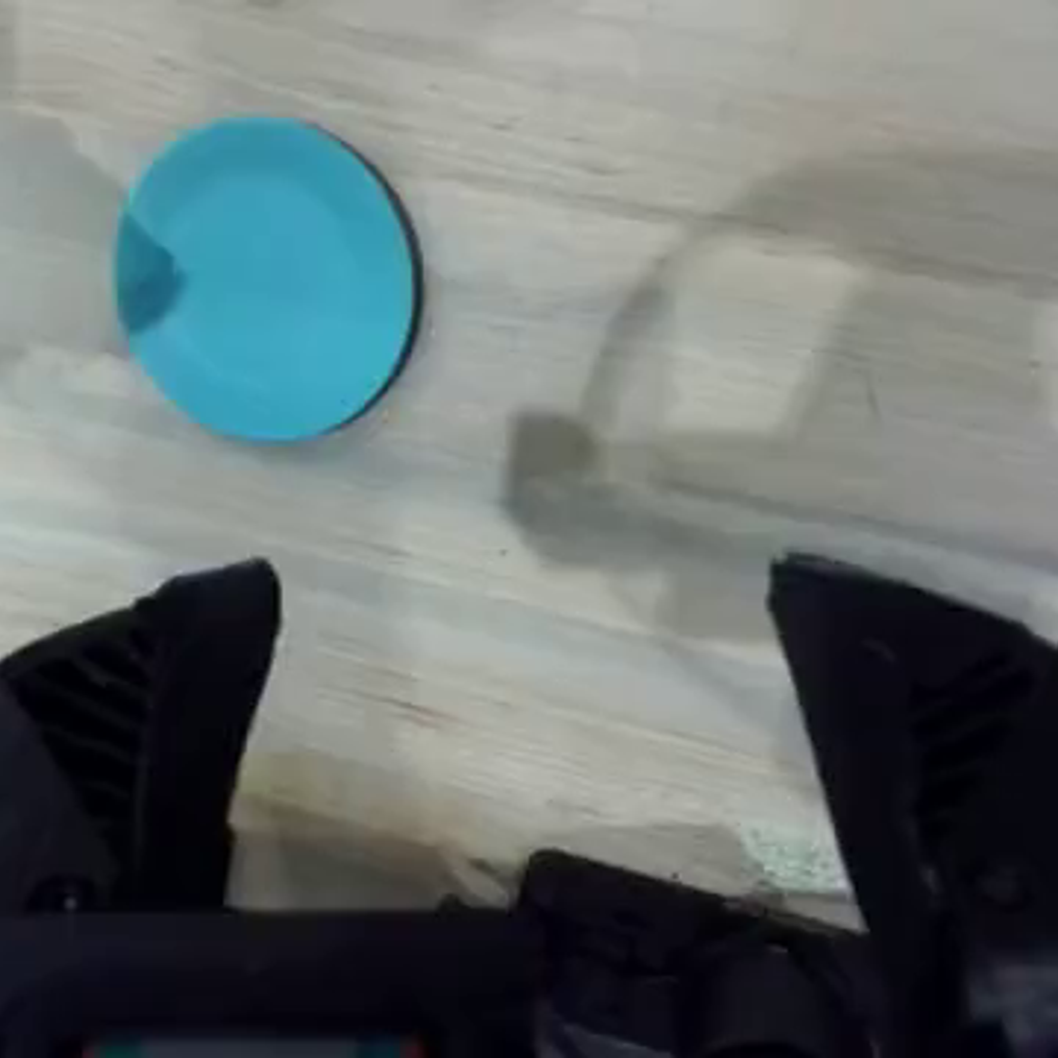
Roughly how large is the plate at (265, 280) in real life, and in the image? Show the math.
Real size: about 11.3 cm
Opposite edges: (267, 119), (267, 439)
Size in pixels = 439 - 119 = 320 px
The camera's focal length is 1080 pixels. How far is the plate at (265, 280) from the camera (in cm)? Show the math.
Depth = focal length * real size / size in pixels = 1080 * 11.3 / 320 = 38.1 cm
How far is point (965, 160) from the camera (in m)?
0.342
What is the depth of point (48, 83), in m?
0.394
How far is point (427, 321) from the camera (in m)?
0.387
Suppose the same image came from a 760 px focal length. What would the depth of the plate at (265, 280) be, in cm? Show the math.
Depth = focal length * real size / size in pixels = 760 * 11.3 / 320 = 26.8 cm
